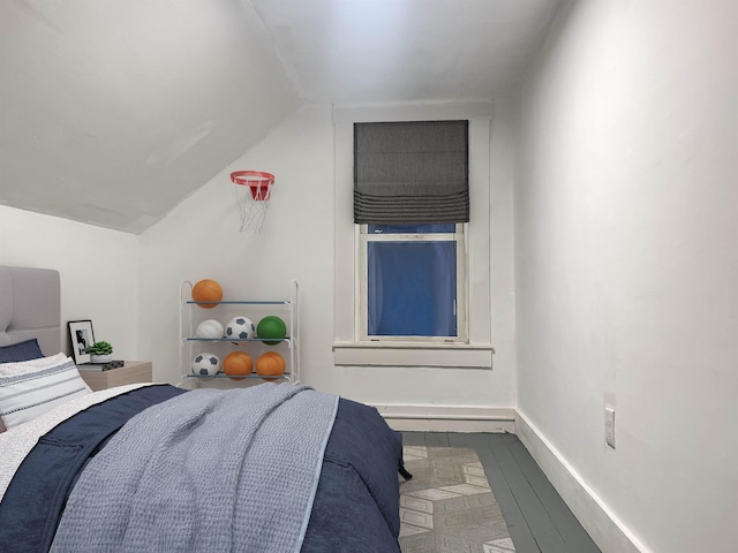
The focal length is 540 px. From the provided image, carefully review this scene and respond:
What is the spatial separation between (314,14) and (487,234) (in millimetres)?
1992

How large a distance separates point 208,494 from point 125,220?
2.93 m

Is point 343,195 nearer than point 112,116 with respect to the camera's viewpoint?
No

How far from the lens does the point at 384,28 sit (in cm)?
301

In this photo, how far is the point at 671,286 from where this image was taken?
1.61 meters

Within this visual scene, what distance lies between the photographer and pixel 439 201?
4.04 metres

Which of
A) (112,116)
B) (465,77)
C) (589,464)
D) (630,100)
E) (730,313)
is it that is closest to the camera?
(730,313)

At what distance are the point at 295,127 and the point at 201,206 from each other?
0.96 metres

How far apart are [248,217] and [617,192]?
9.42 ft

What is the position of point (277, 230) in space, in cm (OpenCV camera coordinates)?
(-71, -35, 418)

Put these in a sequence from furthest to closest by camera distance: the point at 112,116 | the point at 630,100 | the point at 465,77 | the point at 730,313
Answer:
the point at 465,77, the point at 112,116, the point at 630,100, the point at 730,313

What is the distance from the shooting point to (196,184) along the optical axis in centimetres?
415

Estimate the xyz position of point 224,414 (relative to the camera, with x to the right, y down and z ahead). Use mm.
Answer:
(-505, 481, 1887)

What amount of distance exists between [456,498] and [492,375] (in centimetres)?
150

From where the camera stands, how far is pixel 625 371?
1.97 m

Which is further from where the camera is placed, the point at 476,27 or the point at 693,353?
the point at 476,27

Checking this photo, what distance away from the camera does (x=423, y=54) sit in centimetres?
336

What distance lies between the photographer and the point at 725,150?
4.36 ft

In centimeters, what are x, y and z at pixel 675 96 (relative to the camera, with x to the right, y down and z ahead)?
(89, -53, 158)

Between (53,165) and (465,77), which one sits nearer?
(53,165)

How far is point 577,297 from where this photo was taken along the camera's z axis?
250 centimetres

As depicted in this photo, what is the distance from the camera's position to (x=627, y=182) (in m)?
1.94

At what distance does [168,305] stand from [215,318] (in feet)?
1.26
